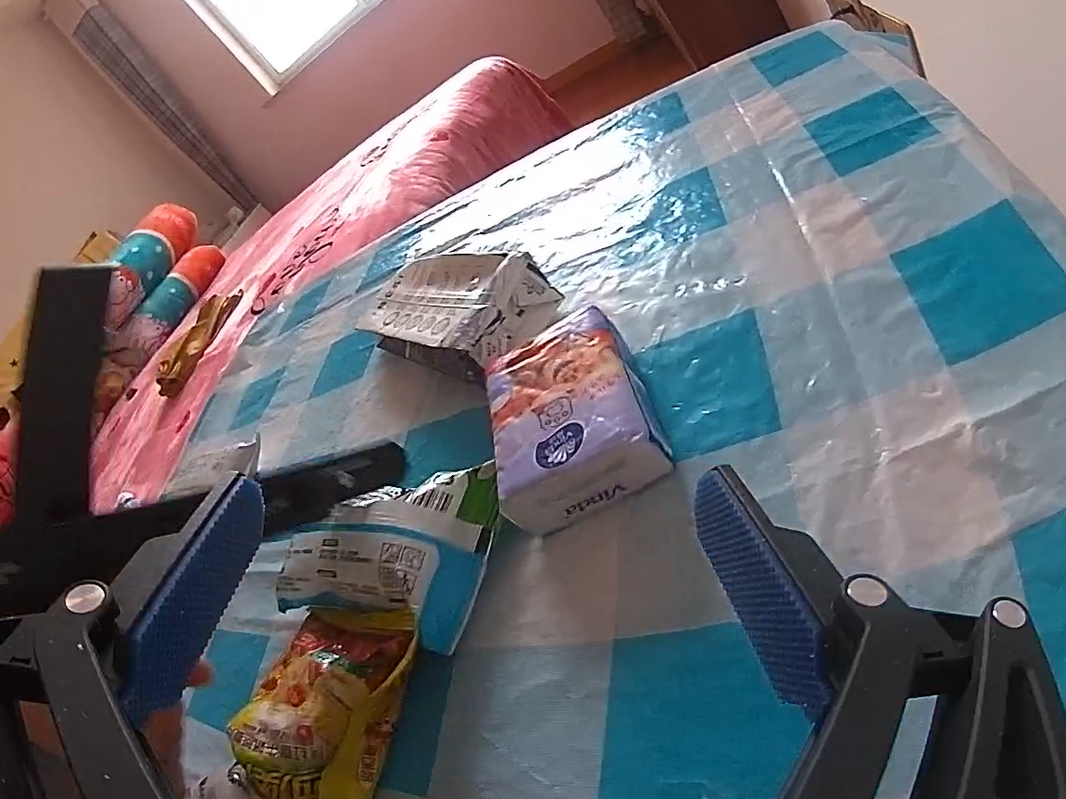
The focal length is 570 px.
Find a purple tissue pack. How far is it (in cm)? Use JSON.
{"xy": [570, 419], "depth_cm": 17.7}
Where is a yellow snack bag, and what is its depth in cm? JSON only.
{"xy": [322, 707], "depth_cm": 14.3}
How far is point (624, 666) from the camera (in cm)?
13.3
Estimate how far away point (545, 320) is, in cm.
26.1
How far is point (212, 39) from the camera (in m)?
2.58
